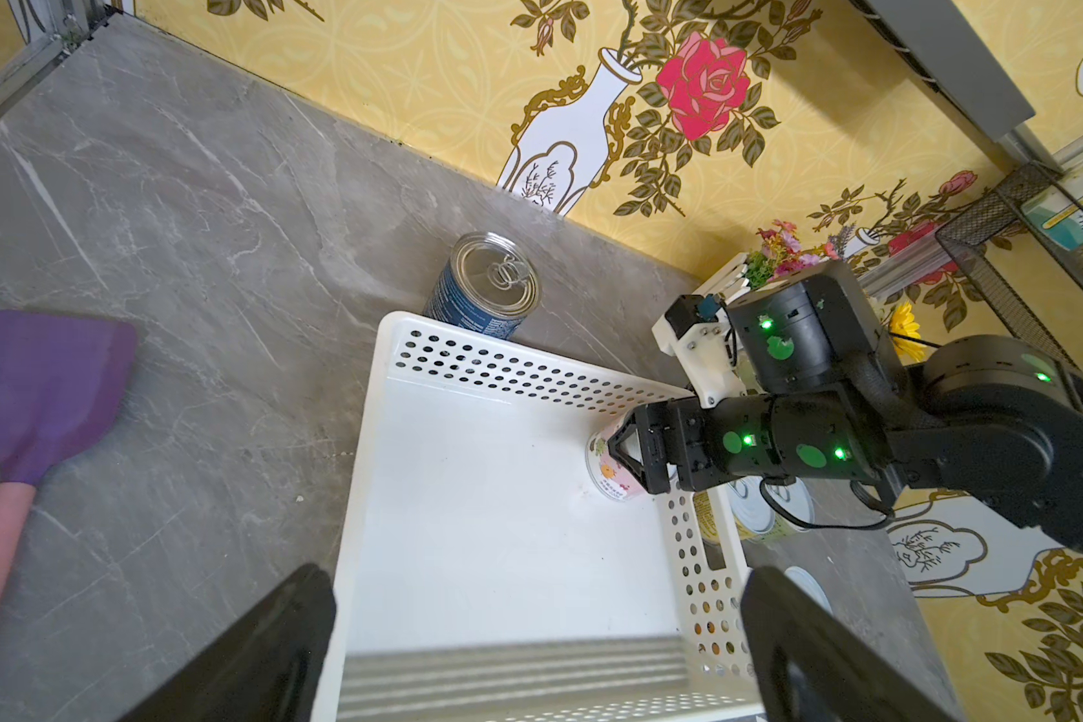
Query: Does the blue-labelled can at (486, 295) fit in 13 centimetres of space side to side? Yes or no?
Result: Yes.
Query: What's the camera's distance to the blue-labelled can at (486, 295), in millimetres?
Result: It's 356 millimetres away.
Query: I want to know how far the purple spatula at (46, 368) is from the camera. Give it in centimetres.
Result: 27 centimetres or so.
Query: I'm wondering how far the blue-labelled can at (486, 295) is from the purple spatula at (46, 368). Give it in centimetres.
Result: About 29 centimetres, straight-line.
